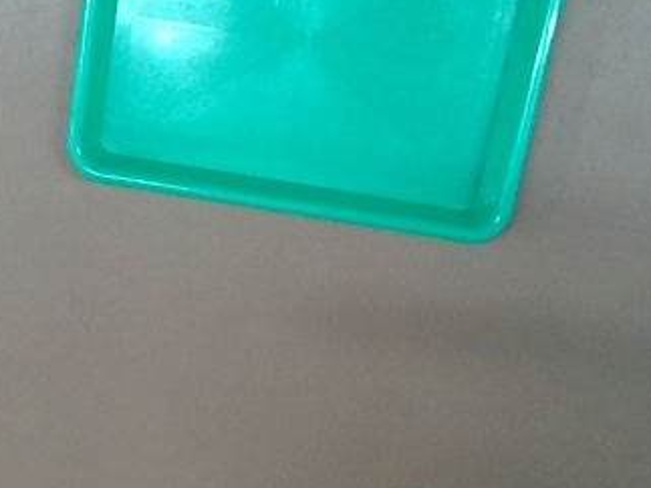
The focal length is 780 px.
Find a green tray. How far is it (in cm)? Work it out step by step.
Location: (317, 33)
Edges: (86, 2), (544, 68)
Span in pixels = sqrt((544 - 86)^2 + (68 - 2)^2) = 463 px
True span ≈ 33.4 cm
Distance from the camera = focal length * true span / span in pixels = 780 * 33.4 / 463 = 56.3 cm
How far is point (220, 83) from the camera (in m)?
0.598
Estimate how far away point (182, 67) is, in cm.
59.8
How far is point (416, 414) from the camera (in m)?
0.647
